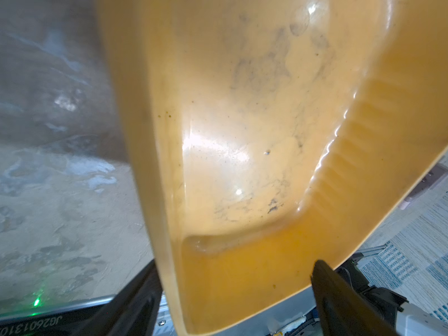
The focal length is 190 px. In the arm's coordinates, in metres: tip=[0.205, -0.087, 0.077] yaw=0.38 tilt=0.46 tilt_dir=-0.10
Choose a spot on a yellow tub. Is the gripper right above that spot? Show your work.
Yellow tub: at (292, 109)
Where the gripper would land: (208, 185)
Error right in the image ≈ 0.064 m
Error up in the image ≈ 0.045 m
Image right, in the arm's axes = (cos(yaw), sin(yaw)) = (cos(0.38), sin(0.38)) = (0.929, 0.371)
Image up, in the arm's axes = (-sin(yaw), cos(yaw)) = (-0.371, 0.929)
Move = error right * image right + error up * image up = 0.064 * (0.929, 0.371) + 0.045 * (-0.371, 0.929) = (0.043, 0.066) m
Goal = tip + move = (0.205, -0.087) + (0.043, 0.066) = (0.248, -0.021) m
Distance to move = sqrt(0.043^2 + 0.066^2) = 0.079 m
Lined up (within 0.02 m)? 0.079 >= 0.02, so no
